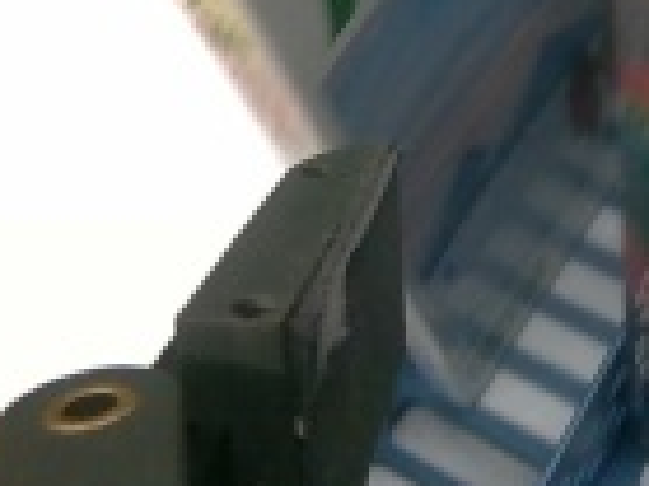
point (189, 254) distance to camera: 40.8 cm
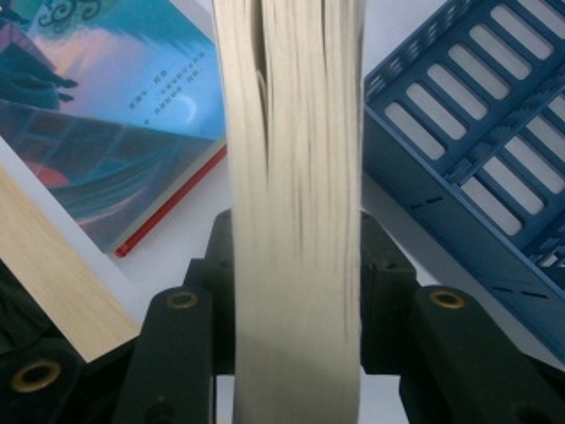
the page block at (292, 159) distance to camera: 6.9 cm
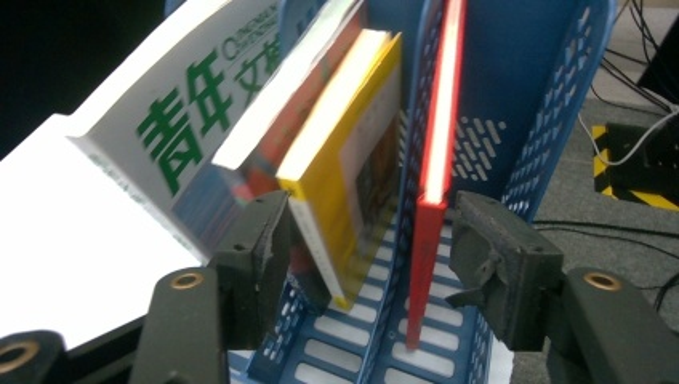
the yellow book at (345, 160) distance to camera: 23.2 cm
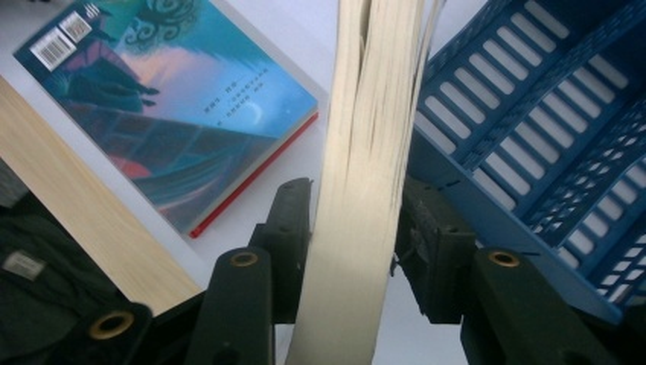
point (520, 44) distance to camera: 35.8 cm
